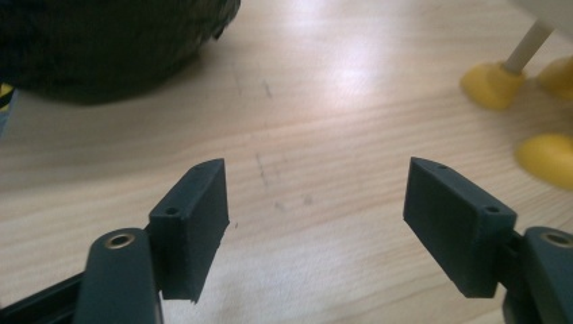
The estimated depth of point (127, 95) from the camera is 21.2 cm.
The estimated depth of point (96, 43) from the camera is 16.5 cm.
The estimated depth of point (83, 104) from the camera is 20.3 cm.
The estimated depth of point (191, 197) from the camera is 7.5 cm.
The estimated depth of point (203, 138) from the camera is 19.4 cm.
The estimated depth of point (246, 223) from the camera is 16.1 cm.
